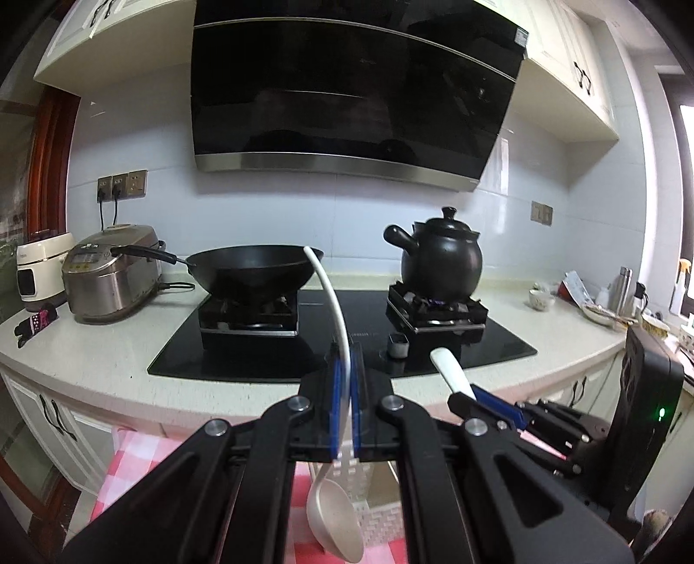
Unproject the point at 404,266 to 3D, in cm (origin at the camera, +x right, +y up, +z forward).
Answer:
(14.2, 4.8, 64.5)

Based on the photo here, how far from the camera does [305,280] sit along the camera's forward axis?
564mm

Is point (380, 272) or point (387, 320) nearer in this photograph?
point (387, 320)

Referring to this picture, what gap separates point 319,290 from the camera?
828mm

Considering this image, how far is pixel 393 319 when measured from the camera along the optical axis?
25.62 inches

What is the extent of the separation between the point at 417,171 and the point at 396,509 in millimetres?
817

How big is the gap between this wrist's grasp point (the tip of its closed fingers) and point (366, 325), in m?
0.483

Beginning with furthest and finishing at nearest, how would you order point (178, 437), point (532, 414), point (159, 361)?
point (159, 361) > point (178, 437) > point (532, 414)

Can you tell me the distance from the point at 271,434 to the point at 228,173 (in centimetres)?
86.7

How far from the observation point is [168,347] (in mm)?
420

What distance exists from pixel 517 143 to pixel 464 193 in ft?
1.338

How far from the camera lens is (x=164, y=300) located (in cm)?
64.9

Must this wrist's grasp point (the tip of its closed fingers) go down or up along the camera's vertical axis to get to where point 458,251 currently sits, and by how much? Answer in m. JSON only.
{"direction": "up", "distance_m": 0.112}

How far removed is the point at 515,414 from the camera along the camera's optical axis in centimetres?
14.5

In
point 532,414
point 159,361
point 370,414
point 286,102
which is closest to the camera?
point 370,414

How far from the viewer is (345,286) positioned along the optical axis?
85.9cm

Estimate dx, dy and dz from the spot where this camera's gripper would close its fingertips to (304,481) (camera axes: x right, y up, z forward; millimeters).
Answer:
(-59, -245, 175)

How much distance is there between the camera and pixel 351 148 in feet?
2.230

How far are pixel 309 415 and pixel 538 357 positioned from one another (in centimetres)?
61.1

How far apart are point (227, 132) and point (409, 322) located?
0.685m

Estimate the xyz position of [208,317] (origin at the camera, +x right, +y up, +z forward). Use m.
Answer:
(-0.282, -0.066, 0.496)

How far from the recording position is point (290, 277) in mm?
502

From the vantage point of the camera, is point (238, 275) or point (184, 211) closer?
point (238, 275)

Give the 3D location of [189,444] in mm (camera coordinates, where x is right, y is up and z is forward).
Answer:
(-43, -44, 55)

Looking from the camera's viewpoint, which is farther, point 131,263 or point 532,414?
point 131,263

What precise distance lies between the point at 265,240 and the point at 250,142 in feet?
1.059

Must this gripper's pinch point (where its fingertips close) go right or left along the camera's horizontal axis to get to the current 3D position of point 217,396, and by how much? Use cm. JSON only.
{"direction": "left", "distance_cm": 18.8}
